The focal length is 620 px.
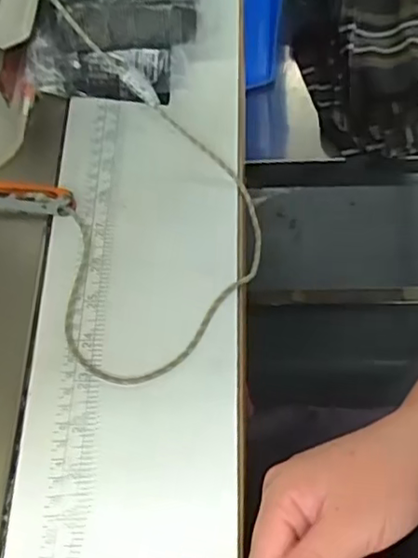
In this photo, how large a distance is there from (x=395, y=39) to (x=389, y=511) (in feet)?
1.89

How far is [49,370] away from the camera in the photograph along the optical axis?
34.8cm

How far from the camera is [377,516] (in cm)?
26.6

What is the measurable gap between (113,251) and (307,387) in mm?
740

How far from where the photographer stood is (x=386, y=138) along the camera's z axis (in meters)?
0.70

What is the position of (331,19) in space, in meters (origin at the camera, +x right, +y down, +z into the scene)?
(0.149, -0.307, 0.783)

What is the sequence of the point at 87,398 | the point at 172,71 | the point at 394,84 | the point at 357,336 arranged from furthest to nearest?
the point at 357,336, the point at 394,84, the point at 172,71, the point at 87,398

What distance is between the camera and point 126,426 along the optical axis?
328 millimetres

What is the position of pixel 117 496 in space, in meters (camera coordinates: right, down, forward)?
(-0.047, 0.113, 0.309)

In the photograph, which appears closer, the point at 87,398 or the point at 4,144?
the point at 87,398

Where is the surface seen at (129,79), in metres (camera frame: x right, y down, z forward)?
(-0.049, -0.122, 0.408)

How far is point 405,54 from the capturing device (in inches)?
26.51

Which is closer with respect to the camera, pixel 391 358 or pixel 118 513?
pixel 118 513

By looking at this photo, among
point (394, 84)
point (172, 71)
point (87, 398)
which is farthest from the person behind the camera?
point (394, 84)

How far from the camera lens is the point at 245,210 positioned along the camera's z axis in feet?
1.32

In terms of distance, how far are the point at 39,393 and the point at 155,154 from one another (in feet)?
0.56

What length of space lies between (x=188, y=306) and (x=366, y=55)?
1.475 ft

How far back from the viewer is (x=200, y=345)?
34.8cm

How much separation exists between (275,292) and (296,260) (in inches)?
10.45

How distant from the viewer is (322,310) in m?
1.03

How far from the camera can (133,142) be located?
16.80 inches

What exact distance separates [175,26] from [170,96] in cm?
4.5

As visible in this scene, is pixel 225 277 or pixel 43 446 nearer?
pixel 43 446
